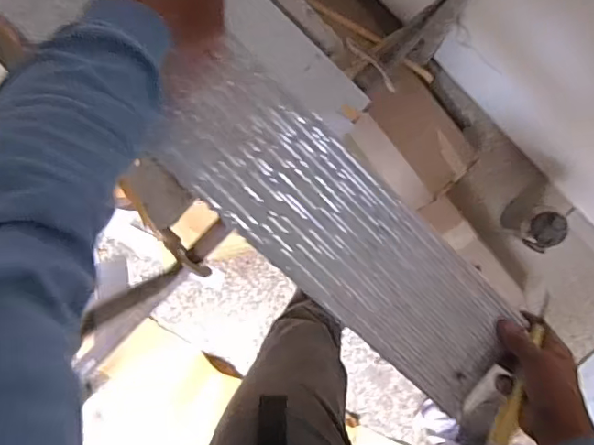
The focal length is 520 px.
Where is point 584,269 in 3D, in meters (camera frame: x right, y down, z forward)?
(0.662, 0.108, 1.152)

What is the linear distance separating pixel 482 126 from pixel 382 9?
34.6 cm

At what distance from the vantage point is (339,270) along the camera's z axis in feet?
1.796

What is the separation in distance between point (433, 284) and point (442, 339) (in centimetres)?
6.1

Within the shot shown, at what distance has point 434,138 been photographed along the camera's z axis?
109.8cm

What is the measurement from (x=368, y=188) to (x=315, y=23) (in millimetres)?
329

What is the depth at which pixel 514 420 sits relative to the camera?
0.535 meters

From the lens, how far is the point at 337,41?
760 mm

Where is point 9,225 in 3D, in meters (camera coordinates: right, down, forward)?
(-0.131, 0.001, 0.253)

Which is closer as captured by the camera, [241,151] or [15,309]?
[15,309]

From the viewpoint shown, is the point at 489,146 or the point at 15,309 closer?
the point at 15,309

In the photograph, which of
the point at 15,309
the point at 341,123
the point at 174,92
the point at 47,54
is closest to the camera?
the point at 15,309

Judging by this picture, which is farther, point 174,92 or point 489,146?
point 489,146

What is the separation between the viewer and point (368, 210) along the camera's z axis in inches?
21.64

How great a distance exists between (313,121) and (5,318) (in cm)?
36.8

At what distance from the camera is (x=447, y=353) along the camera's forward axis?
1.825 feet

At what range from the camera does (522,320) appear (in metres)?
0.561

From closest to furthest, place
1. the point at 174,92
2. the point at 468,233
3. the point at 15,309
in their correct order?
the point at 15,309 → the point at 174,92 → the point at 468,233

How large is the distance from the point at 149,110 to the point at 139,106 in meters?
0.012

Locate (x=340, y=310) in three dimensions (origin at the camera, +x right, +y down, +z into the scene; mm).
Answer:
(47, 93, 547)

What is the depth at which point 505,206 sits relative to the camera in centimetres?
117.6

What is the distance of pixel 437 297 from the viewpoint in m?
0.557

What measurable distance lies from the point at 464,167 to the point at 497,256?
0.783ft
